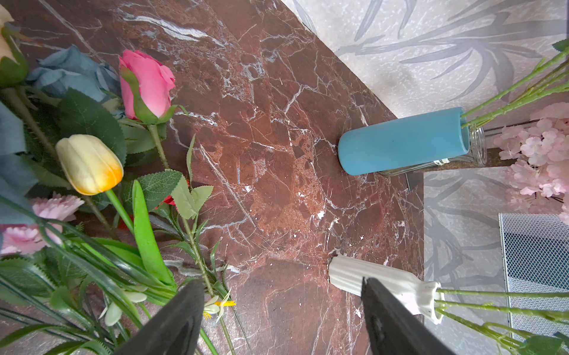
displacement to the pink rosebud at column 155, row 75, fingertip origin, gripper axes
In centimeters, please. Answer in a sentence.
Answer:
It needs 11.6 centimetres to the left, 8.3 centimetres up and 13.6 centimetres forward.
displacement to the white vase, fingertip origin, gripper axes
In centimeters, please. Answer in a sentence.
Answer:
It needs 19.9 centimetres to the right, 19.2 centimetres down and 12.9 centimetres forward.
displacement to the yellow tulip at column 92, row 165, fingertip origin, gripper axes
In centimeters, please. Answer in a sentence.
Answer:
It needs 14.4 centimetres to the left, 2.7 centimetres up and 7.5 centimetres forward.
